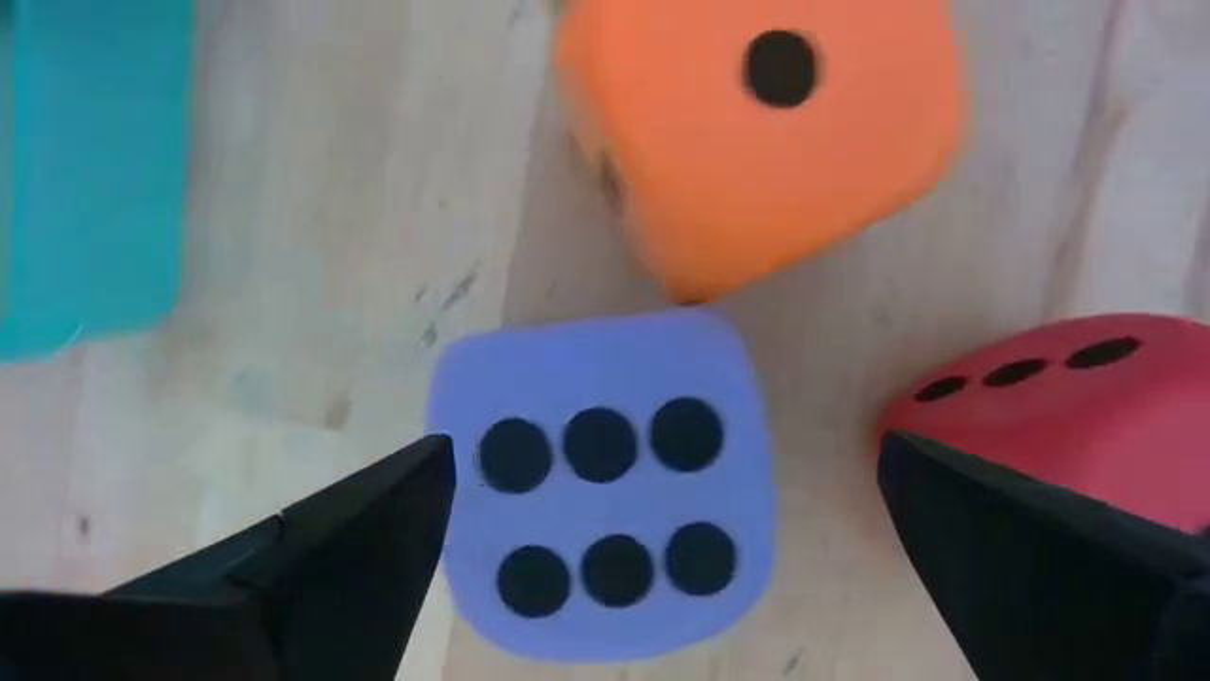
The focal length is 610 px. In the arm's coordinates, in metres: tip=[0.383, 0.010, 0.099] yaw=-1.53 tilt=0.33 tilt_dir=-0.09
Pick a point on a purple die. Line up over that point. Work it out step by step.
Purple die: at (602, 485)
Spot straight below the gripper: (654, 435)
Offset right in the picture ≈ -0.011 m
Offset up in the picture ≈ -0.011 m
Picture right, in the arm's axes = (cos(yaw), sin(yaw)) = (cos(-1.53), sin(-1.53)) = (0.041, -0.999)
Picture up, in the arm's axes = (-sin(yaw), cos(yaw)) = (0.999, 0.041)
Move = offset right × picture right + offset up × picture up = -0.011 × (0.041, -0.999) + (-0.011) × (0.999, 0.041) = (-0.011, 0.011) m
Target = tip + move = (0.383, 0.010) + (-0.011, 0.011) = (0.372, 0.021) m
Distance to move = √((-0.011)² + 0.011²) = 0.016 m
Lined up before the move (within 0.02 m)? 0.016 < 0.02, so yes
